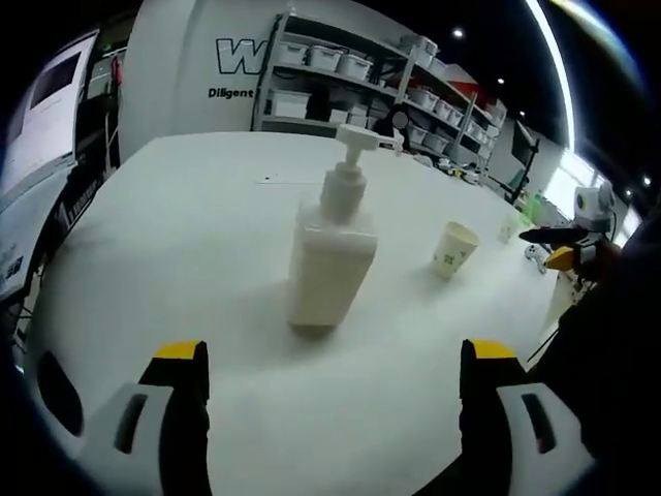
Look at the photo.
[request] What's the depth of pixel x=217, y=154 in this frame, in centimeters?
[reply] 60cm
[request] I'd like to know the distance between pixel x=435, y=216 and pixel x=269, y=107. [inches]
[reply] 89in
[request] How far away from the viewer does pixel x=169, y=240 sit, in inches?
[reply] 11in
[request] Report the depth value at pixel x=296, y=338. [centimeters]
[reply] 22cm
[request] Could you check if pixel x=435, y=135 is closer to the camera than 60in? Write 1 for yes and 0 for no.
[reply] 0
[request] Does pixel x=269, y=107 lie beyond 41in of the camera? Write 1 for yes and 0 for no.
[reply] 1
